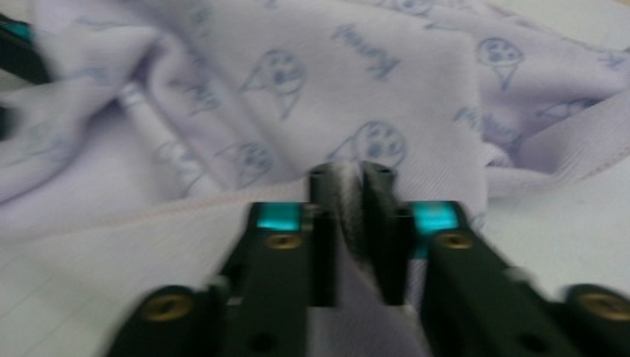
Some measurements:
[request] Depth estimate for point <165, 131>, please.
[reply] 5.5 in
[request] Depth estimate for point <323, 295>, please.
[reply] 3.2 in
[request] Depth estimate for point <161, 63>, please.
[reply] 6.0 in
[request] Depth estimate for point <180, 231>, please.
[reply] 4.3 in
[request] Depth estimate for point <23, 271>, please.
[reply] 5.0 in
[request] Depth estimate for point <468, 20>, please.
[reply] 6.2 in
